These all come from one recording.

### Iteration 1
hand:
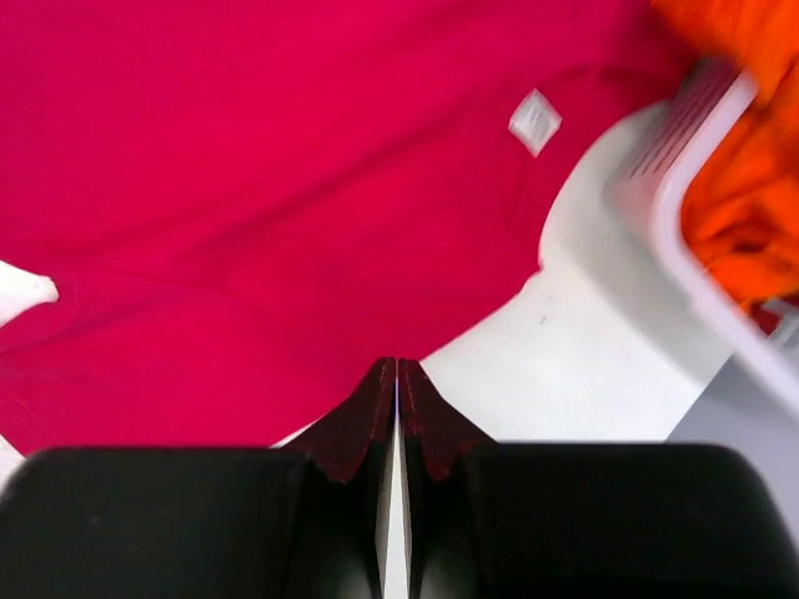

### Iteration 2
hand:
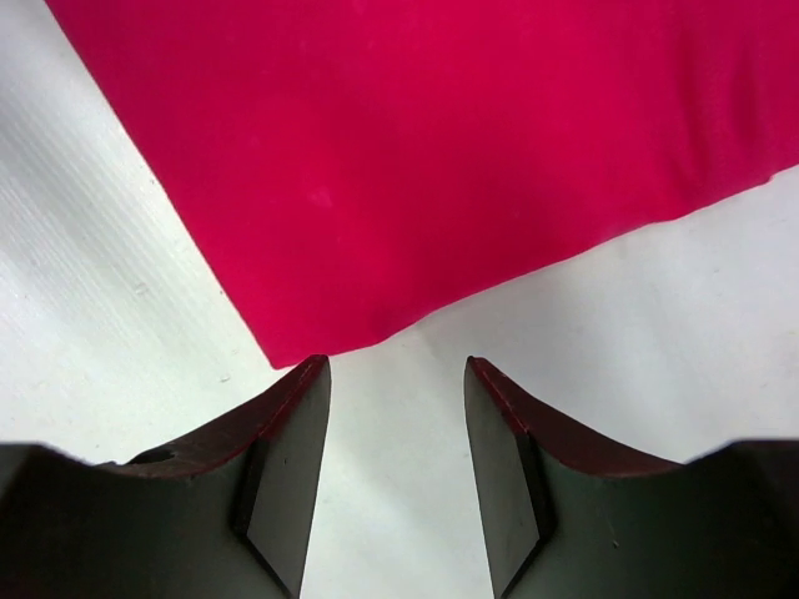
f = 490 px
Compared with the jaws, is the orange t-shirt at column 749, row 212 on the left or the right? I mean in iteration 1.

Compared with the jaws, the orange t-shirt at column 749, row 212 is off to the right.

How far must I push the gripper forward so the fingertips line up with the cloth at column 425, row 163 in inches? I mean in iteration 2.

The remaining forward travel before the fingers are even with the cloth at column 425, row 163 is 2.7 in.

